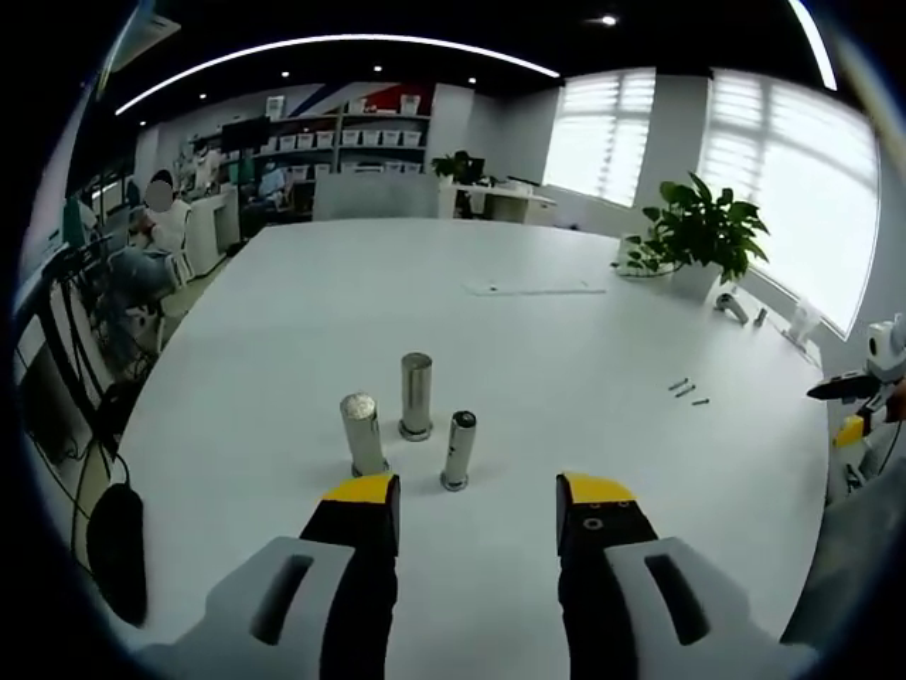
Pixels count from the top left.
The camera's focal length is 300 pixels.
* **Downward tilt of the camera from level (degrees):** 33
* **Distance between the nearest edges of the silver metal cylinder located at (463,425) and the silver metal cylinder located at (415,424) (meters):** 0.034
